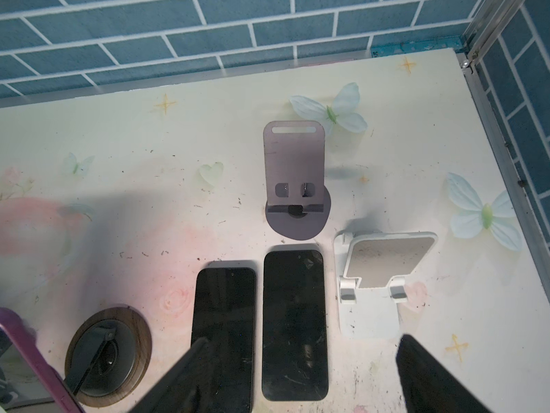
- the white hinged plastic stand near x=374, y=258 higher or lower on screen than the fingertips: higher
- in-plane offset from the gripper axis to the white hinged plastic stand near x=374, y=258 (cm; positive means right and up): (6, -3)
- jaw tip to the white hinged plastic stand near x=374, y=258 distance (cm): 12
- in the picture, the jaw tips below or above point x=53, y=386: above
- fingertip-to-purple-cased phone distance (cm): 22
